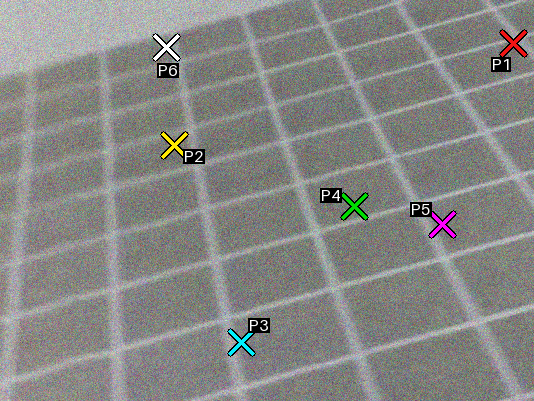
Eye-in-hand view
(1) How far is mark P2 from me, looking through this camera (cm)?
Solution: 49
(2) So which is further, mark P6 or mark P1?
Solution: mark P6
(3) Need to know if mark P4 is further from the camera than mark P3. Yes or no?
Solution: yes
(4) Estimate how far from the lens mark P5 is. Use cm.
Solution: 38
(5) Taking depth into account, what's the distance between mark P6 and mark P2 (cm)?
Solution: 11
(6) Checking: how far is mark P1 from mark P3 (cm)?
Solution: 26
